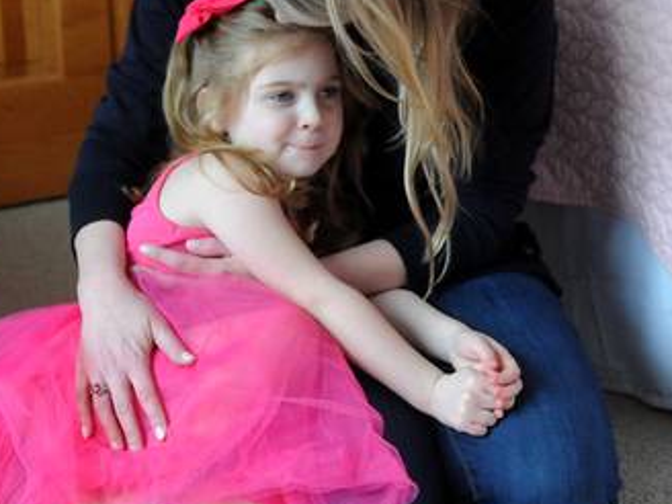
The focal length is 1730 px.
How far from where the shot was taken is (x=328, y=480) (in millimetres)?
1492

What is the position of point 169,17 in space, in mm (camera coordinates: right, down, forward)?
(-171, -241, 1779)

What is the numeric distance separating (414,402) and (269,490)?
163 mm

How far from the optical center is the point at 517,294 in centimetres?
173

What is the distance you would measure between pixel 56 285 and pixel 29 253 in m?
0.21

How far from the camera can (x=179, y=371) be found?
1.55 meters

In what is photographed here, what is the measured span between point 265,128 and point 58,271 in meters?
1.17

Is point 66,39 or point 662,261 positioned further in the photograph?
point 66,39

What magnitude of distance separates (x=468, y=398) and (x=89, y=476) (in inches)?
13.5

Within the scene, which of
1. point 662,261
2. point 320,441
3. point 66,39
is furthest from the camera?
point 66,39

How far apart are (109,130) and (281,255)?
0.29 m

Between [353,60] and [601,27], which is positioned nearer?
[353,60]

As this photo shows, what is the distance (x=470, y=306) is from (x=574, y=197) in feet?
1.08

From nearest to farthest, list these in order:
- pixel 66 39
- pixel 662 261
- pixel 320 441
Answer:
1. pixel 320 441
2. pixel 662 261
3. pixel 66 39

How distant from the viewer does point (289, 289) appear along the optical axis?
160 centimetres

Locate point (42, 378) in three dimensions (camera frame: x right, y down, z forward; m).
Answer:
(-0.26, 0.11, 1.57)

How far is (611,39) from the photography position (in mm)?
1870

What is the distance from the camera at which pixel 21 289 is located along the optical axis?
2.62 m

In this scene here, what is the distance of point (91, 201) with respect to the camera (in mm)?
1728

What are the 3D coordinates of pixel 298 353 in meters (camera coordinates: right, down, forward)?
(-0.03, 0.09, 1.52)

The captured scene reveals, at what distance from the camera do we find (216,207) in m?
1.61

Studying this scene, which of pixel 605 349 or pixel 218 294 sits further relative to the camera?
pixel 605 349

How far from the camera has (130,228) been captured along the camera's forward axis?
168 cm
